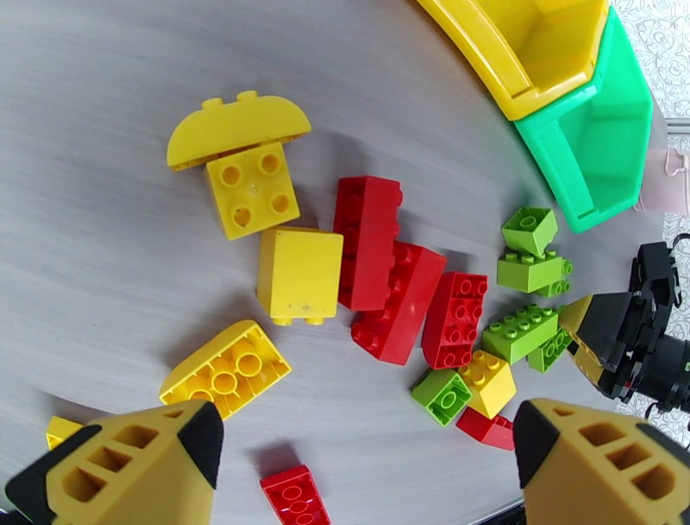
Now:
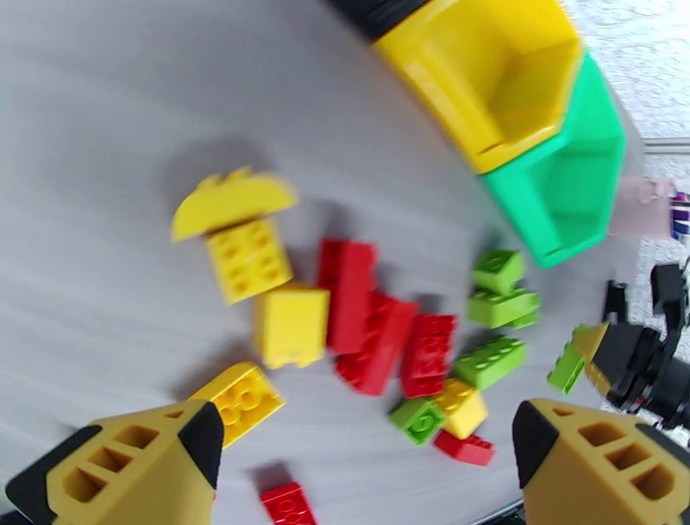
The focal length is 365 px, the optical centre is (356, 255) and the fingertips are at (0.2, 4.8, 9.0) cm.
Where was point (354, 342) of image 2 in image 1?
[372, 298]
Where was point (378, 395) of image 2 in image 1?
[399, 364]
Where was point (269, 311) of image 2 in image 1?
[275, 258]
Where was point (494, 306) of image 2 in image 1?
[527, 269]
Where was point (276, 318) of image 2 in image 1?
[283, 265]
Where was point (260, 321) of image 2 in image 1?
[264, 271]
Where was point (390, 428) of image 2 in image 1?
[412, 404]
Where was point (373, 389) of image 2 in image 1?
[393, 356]
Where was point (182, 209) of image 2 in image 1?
[179, 130]
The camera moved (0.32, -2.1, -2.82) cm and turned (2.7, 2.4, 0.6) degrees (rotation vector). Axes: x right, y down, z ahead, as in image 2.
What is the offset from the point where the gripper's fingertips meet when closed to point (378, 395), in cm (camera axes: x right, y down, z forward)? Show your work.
Same point in image 1: (399, 364)
Lens distortion: too large to triangulate
Depth ≈ 22.0 cm
Right of the camera ≈ 1.4 cm
Down from the camera ≈ 8.9 cm
Offset = (right, down, depth) - fingertips = (1.4, 8.9, 22.0) - (0.2, 4.8, 9.0) = (1.2, 4.1, 13.0) cm
Between the fingers? no
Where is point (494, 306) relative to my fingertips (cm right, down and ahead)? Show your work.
Same point in image 1: (527, 269)
Lens distortion: too large to triangulate
Depth ≈ 26.7 cm
Right of the camera ≈ 10.8 cm
Down from the camera ≈ 4.0 cm
Offset = (right, down, depth) - fingertips = (10.8, 4.0, 26.7) - (0.2, 4.8, 9.0) = (10.6, -0.8, 17.7) cm
Between the fingers? no
